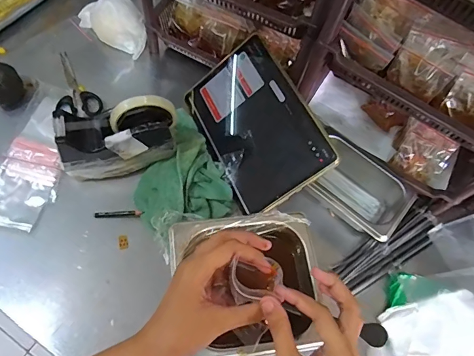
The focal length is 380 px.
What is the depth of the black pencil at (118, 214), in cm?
56.0
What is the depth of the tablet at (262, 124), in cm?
58.7
